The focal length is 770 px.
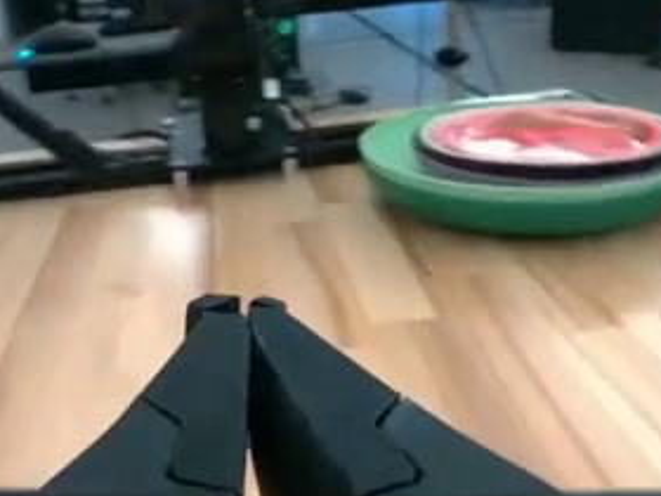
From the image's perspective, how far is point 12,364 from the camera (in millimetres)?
447

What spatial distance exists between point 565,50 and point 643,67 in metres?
0.59

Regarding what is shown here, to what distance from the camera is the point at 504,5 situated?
5.61 meters

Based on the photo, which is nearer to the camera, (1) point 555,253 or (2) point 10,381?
(2) point 10,381

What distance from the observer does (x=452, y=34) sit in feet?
4.87

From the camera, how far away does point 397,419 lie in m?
0.07

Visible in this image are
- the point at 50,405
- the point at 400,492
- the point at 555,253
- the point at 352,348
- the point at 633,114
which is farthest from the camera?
the point at 633,114

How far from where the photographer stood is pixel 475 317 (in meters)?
0.48

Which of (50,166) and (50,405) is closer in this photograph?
(50,405)

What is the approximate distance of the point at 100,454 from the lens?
6.2 cm

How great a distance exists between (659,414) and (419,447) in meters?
0.36

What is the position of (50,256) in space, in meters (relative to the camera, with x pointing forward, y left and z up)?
(0.592, 0.225, -0.008)

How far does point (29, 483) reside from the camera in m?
0.35

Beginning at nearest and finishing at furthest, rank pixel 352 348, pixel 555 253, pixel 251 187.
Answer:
pixel 352 348 < pixel 555 253 < pixel 251 187

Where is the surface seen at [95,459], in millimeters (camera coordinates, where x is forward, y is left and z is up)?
(61, 19, -17)

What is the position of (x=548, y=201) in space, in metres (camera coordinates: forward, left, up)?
(0.534, -0.139, 0.031)

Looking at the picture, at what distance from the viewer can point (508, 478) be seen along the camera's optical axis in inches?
2.61

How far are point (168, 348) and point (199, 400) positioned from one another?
0.40m

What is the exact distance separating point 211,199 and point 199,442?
0.63 m

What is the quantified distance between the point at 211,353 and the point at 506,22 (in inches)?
235.59

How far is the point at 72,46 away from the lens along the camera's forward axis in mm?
1182

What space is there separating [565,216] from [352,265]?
142 millimetres

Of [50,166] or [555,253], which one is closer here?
[555,253]
